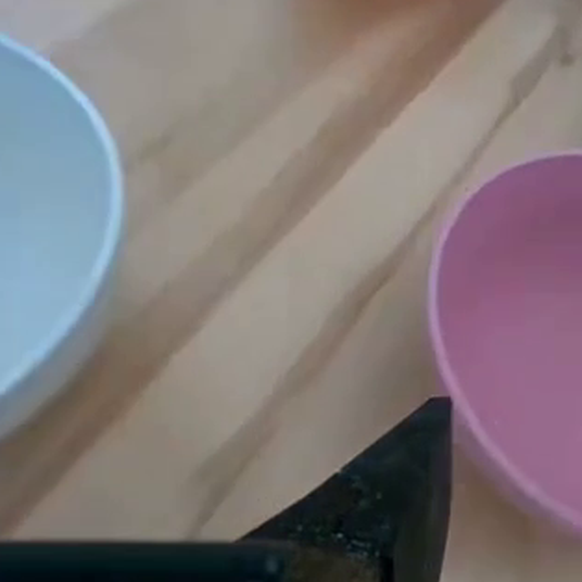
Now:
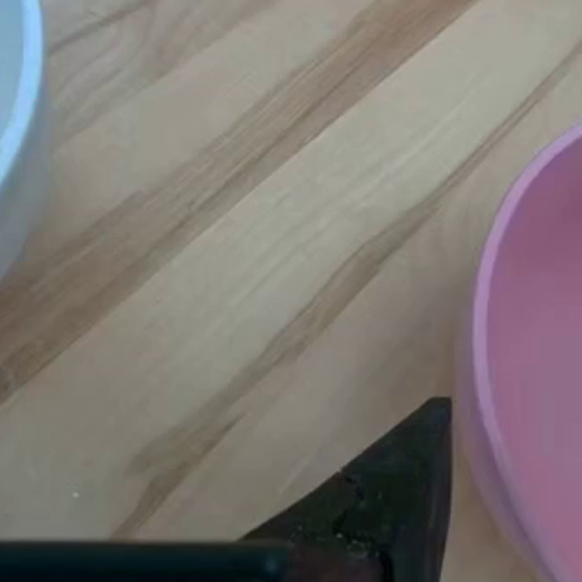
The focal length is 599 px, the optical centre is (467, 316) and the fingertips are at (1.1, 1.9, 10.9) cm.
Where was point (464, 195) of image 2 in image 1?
[424, 242]
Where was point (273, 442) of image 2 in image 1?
[299, 451]
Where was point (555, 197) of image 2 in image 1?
[487, 229]
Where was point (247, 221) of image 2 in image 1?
[259, 286]
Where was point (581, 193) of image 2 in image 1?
[508, 224]
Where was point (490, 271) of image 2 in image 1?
[435, 295]
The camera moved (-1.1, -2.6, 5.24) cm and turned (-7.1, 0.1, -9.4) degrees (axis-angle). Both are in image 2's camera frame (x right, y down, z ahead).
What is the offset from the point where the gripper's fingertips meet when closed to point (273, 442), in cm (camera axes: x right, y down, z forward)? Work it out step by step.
In image 1: (299, 451)
Lens distortion: small
Corrected for the turn = (299, 451) rotated by (7.1, -0.1, 9.4) degrees = (287, 347)
Disparity in y = 347 - 442 = -95 px
Pixels from centre = 347 - 316 = 31 px
Depth = (focal length * move down - pixels from centre * move ahead) / disparity = (599 * (-2.6) - 31 * 5.24) / (-95) = (-1557.4 - 162.44) / (-95) = -1719.84 / (-95) = 18.1 cm
Right of the camera = (x - centre x) * depth / focal length = (273 - 467) * 18.1 / 599 = -5.9 cm
Down from the camera = (y - centre y) * depth / focal length = (442 - 316) * 18.1 / 599 = 3.8 cm
From the fingertips = (right, down, depth) - fingertips = (-5.9, 3.8, 18.1) - (1.1, 1.9, 10.9) = (-7.0, 1.9, 7.2) cm
Between the fingers? no
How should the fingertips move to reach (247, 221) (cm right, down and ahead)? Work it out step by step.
In image 1: (259, 286)
Lens distortion: small
Corrected for the turn = (259, 286) rotated by (7.1, -0.1, 9.4) degrees = (268, 176)
Disparity in y = 176 - 221 = -45 px
Pixels from centre = 176 - 316 = -140 px
Depth = (focal length * move down - pixels from centre * move ahead) / disparity = (599 * (-2.6) - (-140) * 5.24) / (-45) = (-1557.4 - (-733.6)) / (-45) = -823.8 / (-45) = 18.3 cm
Right of the camera = (x - centre x) * depth / focal length = (247 - 467) * 18.3 / 599 = -6.7 cm
Down from the camera = (y - centre y) * depth / focal length = (221 - 316) * 18.3 / 599 = -2.9 cm
From the fingertips = (right, down, depth) - fingertips = (-6.7, -2.9, 18.3) - (1.1, 1.9, 10.9) = (-7.8, -4.8, 7.4) cm
Between the fingers? no
